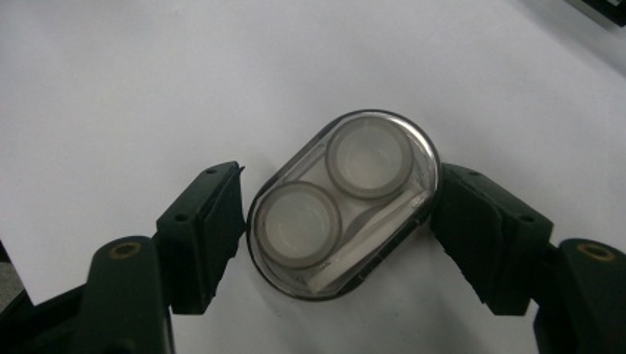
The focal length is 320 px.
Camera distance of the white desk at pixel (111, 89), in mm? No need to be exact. 134 mm
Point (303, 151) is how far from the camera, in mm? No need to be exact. 104 mm
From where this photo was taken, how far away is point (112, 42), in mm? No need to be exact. 139 mm
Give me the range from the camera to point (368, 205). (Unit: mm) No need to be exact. 96 mm
